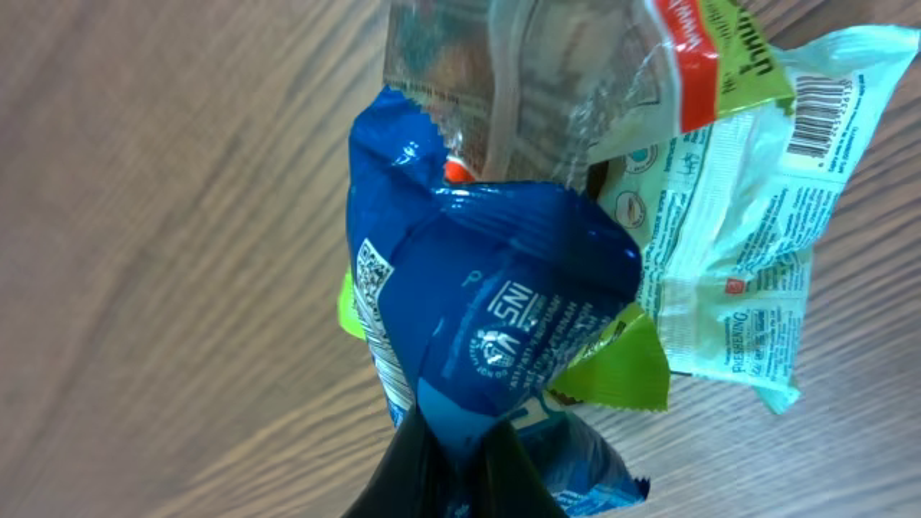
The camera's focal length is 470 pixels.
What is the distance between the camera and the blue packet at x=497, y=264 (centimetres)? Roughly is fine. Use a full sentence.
From the viewpoint of this photo, the blue packet at x=497, y=264 is 8 centimetres away.
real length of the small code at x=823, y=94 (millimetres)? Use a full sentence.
Physically, the small code at x=823, y=94 is about 22 millimetres in length.
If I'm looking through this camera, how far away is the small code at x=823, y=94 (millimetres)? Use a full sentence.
The camera sees the small code at x=823, y=94 at a depth of 132 millimetres.
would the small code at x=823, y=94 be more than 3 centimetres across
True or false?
False
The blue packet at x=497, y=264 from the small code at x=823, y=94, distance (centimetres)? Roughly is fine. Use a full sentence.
The straight-line distance between the blue packet at x=497, y=264 and the small code at x=823, y=94 is 12 centimetres.
